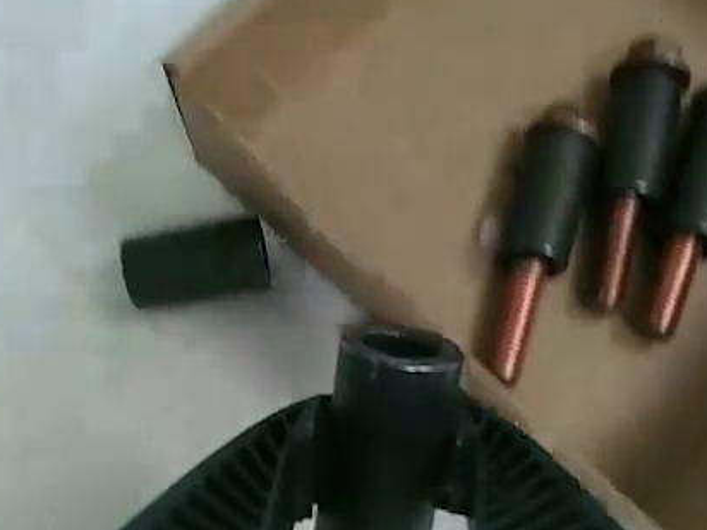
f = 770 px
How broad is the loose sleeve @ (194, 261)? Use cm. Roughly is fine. 2
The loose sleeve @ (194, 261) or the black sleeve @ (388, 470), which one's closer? black sleeve
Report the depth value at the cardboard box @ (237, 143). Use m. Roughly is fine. 0.17
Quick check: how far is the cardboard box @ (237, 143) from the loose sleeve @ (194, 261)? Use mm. 38
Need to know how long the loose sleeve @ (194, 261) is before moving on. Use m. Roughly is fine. 0.04
